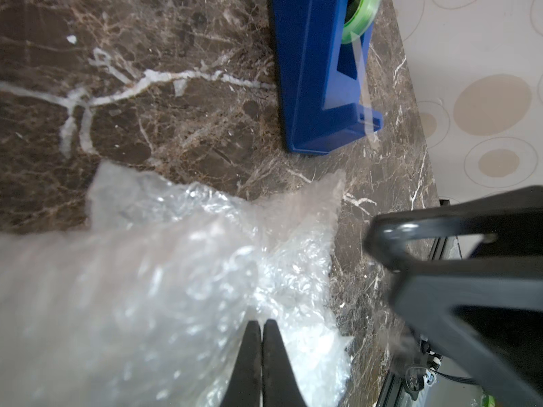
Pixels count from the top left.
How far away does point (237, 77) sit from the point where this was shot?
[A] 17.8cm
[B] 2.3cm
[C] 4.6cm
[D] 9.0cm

A

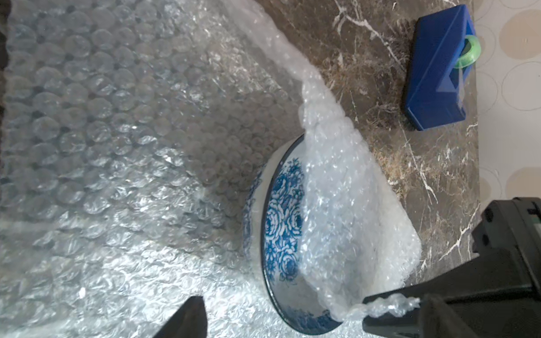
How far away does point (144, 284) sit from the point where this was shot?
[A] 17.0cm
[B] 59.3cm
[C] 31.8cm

A

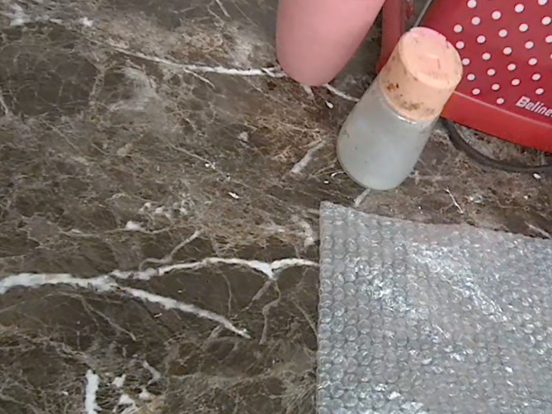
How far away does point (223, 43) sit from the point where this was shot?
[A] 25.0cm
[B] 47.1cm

B

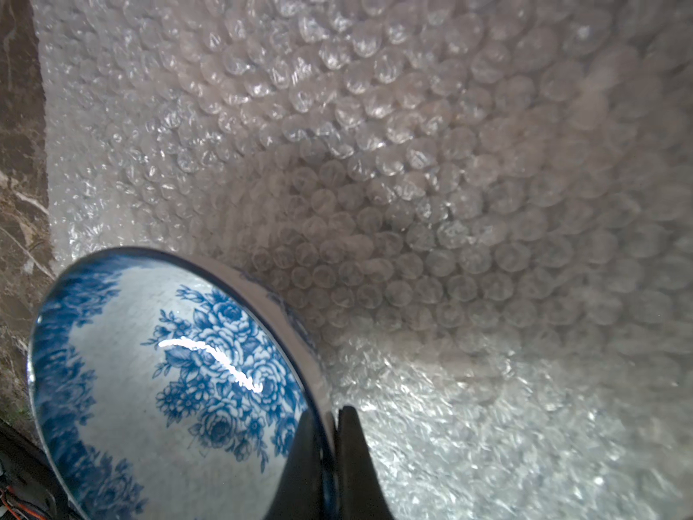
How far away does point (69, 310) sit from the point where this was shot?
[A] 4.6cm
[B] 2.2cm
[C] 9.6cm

C

